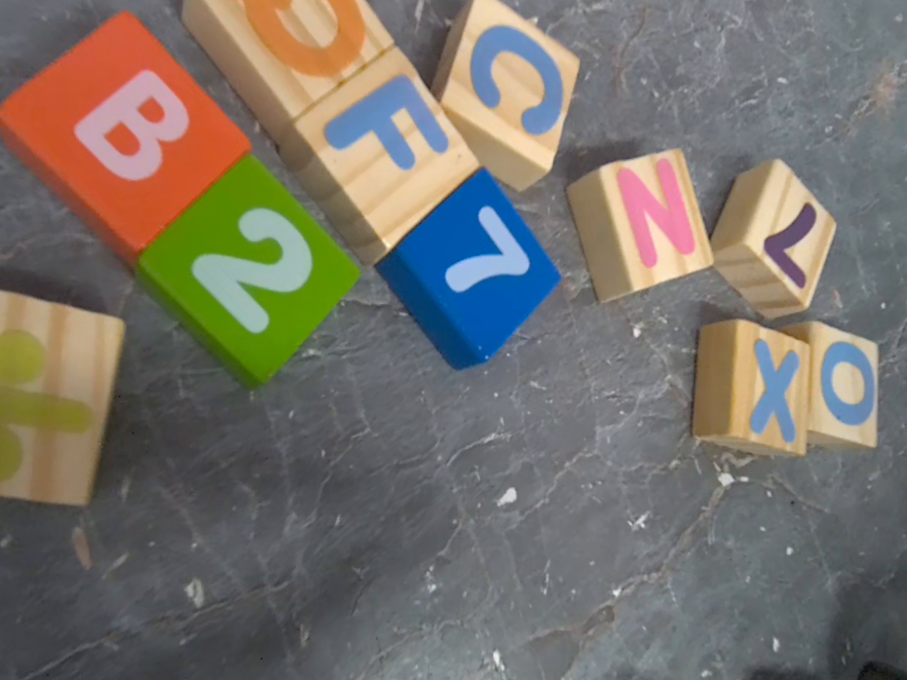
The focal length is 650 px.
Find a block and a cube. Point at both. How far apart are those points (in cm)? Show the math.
Block: pixel (2, 373), depth ~ 10.3 cm
Cube: pixel (112, 126), depth ~ 11.2 cm
Difference across the image ~ 4.2 cm
Depth difference = 11.2 - 10.3 = 0.9 cm
Distance = sqrt(difference across the image**2 + depth difference**2) = sqrt(4.2**2 + 0.9**2) = 4.3 cm
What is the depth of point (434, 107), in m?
0.139
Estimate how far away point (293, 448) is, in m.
0.136
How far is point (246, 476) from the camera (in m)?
0.131
